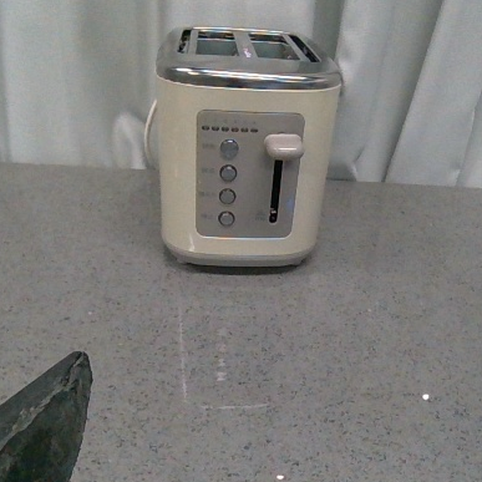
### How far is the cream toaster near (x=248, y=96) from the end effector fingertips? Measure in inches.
12.9 in

